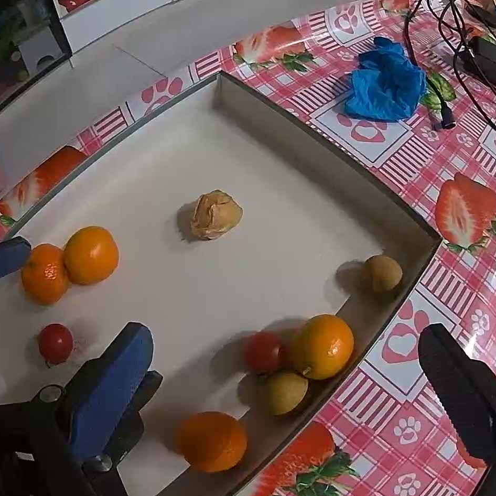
Prompt: Suppose the photo is turned upside down. Does the small glossy red tomato seen at (56, 344) end up nearer the top than the crumpled tan papery husk fruit seen at (216, 214)?
a: yes
b: no
Response: a

Prompt: To guard the small glossy red tomato seen at (56, 344) against a sideways collision with the crumpled tan papery husk fruit seen at (216, 214), on which side of the small glossy red tomato seen at (56, 344) should a bumper go, right or left?
a: right
b: left
Response: a

